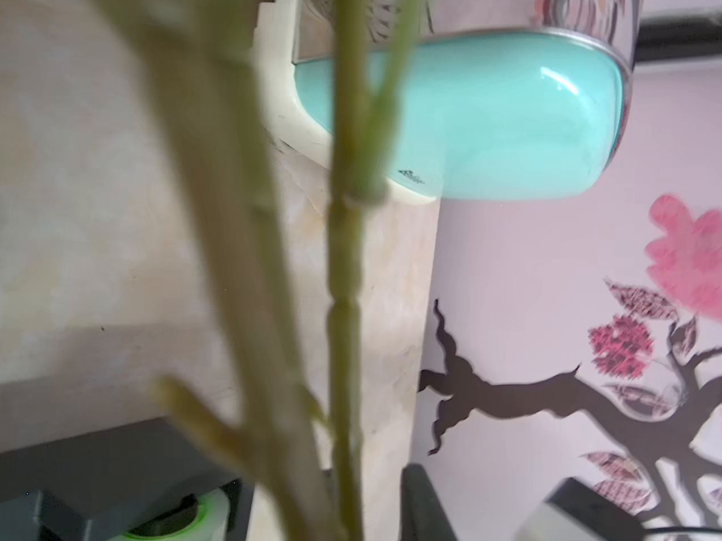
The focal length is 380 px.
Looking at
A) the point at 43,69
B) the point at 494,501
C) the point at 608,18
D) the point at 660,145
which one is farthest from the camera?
the point at 494,501

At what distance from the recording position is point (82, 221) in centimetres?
15.4

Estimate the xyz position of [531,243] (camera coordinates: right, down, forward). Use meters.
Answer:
(0.273, -0.040, 0.603)

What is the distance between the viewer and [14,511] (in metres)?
0.117

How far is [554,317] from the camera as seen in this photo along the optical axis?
585mm

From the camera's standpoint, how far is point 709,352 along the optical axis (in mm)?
497

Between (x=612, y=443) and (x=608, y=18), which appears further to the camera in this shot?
(x=612, y=443)

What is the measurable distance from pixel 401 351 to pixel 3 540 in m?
0.426

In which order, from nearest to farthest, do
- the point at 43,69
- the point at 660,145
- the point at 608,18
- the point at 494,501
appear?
the point at 43,69 → the point at 608,18 → the point at 660,145 → the point at 494,501

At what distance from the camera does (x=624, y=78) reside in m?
0.171

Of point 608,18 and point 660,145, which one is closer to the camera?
point 608,18

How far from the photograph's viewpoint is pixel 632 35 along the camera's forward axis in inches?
6.63

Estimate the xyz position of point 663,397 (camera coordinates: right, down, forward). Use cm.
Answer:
(42.1, 16.5, 51.7)

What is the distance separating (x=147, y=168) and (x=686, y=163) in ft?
2.148

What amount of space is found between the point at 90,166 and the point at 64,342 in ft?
0.219

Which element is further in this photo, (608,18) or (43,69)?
(608,18)

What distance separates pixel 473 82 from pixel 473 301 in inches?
20.12

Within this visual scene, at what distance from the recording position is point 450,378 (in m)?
0.654

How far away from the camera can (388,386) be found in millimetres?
478

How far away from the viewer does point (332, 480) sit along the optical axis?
9.2 centimetres

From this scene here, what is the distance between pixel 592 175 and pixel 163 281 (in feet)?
0.924

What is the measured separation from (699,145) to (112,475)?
0.708 m

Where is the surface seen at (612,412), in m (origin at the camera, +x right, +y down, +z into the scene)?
(0.367, 0.193, 0.543)
